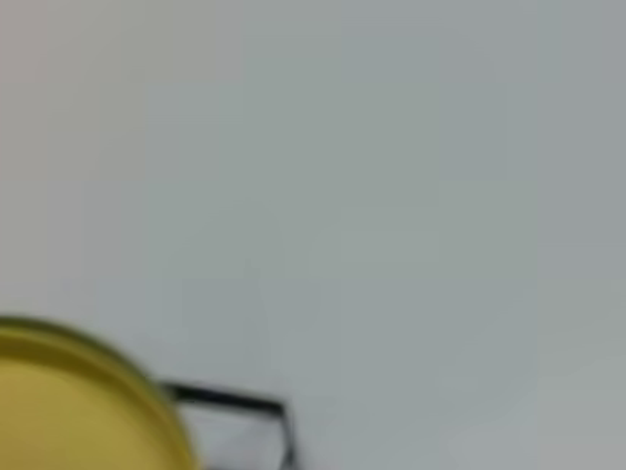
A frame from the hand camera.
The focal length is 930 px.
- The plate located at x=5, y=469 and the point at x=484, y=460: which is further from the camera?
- The farther one is the point at x=484, y=460.
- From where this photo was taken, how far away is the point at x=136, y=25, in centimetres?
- Roughly 50 cm.
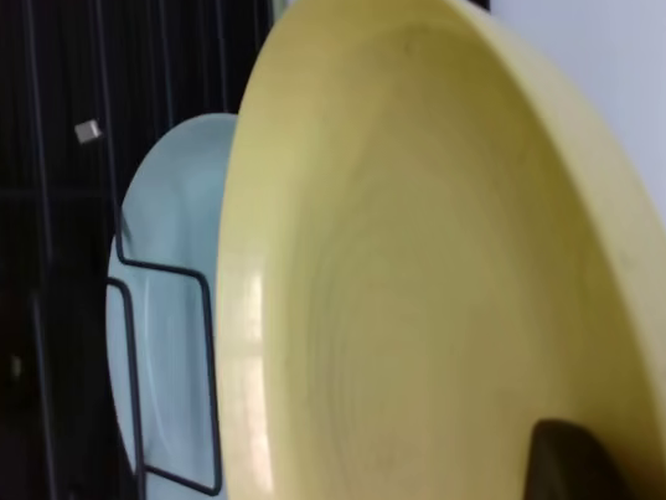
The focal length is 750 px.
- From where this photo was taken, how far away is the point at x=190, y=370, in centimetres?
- Roughly 31 cm.
